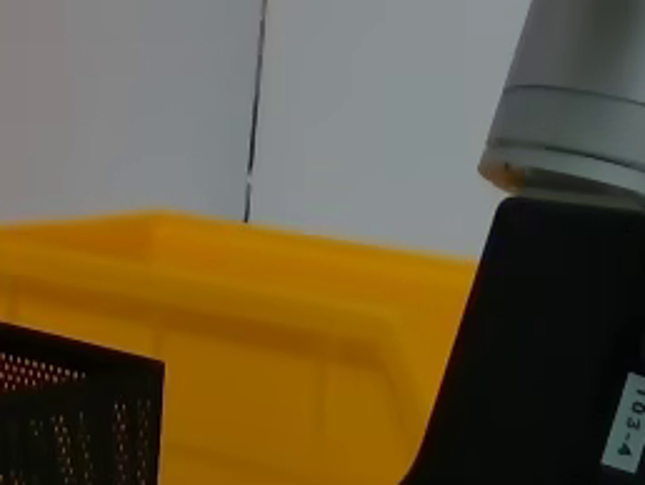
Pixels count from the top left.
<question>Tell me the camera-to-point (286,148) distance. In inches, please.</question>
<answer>37.5 inches</answer>
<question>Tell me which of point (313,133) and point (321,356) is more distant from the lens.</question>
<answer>Point (313,133)</answer>
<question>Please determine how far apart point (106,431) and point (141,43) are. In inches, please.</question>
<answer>18.3 inches</answer>
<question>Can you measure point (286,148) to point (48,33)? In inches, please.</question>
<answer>8.9 inches</answer>
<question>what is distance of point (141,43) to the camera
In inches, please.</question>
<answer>32.8 inches</answer>
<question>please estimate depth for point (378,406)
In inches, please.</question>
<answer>18.6 inches</answer>
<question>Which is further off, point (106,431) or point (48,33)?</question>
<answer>Point (48,33)</answer>
